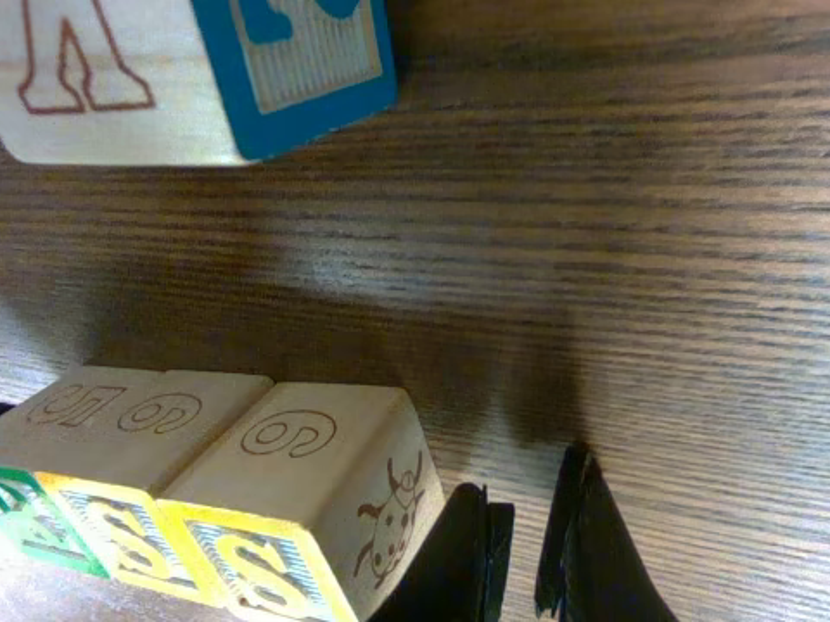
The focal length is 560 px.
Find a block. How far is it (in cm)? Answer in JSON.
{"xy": [308, 501], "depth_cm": 7.8}
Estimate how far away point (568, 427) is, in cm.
9.2
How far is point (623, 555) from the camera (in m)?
0.065
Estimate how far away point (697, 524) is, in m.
0.093
